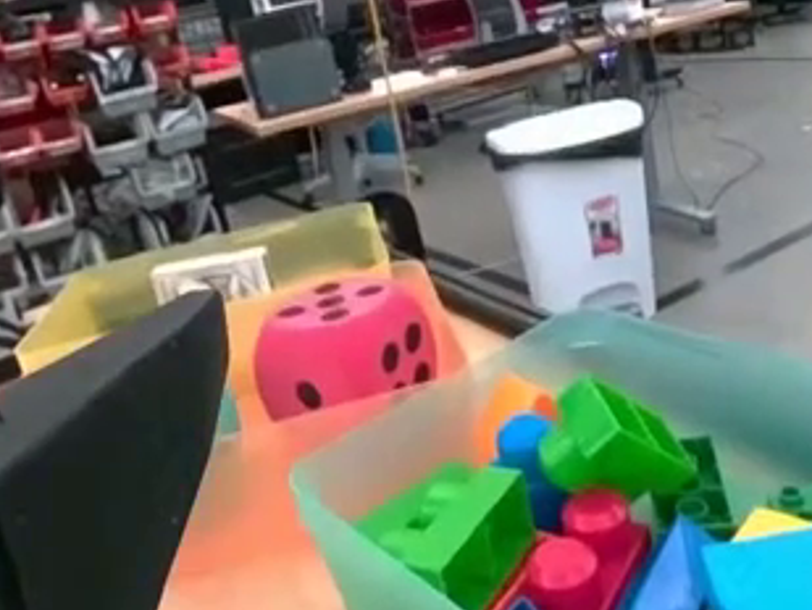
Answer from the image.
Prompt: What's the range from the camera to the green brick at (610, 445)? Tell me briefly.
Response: The depth of the green brick at (610, 445) is 319mm.

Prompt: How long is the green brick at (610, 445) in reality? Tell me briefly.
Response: The physical length of the green brick at (610, 445) comes to roughly 57mm.

